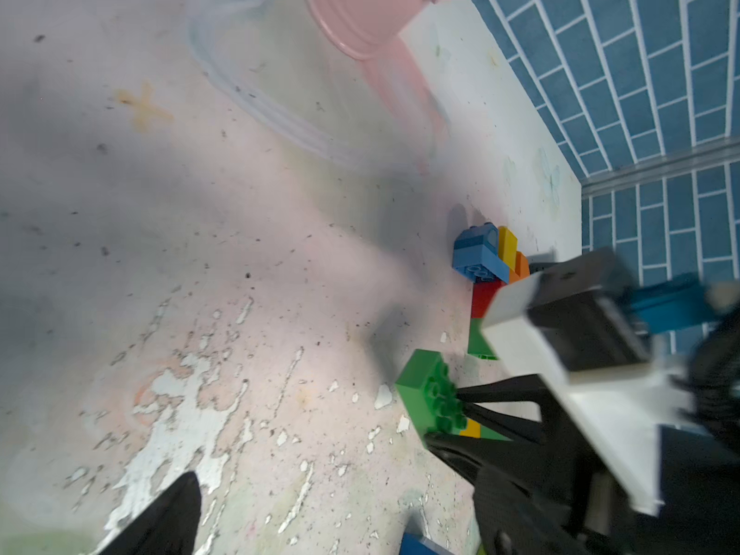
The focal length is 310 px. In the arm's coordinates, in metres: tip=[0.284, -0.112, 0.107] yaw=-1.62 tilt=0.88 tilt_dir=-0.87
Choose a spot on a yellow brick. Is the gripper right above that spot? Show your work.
Yellow brick: at (507, 251)
Going straight down, the gripper lands at: (218, 411)
Error right in the picture ≈ 0.300 m
Error up in the picture ≈ 0.120 m
Picture right, in the arm's axes = (cos(yaw), sin(yaw)) = (cos(-1.62), sin(-1.62)) = (-0.049, -0.999)
Picture up, in the arm's axes = (-sin(yaw), cos(yaw)) = (0.999, -0.049)
Move = error right × picture right + error up × picture up = 0.300 × (-0.049, -0.999) + 0.120 × (0.999, -0.049) = (0.105, -0.306) m
New position = tip + move = (0.284, -0.112) + (0.105, -0.306) = (0.389, -0.418) m
Length of the move = √(0.105² + (-0.306)²) = 0.324 m
Lined up (within 0.02 m)? 0.324 ≥ 0.02, so no
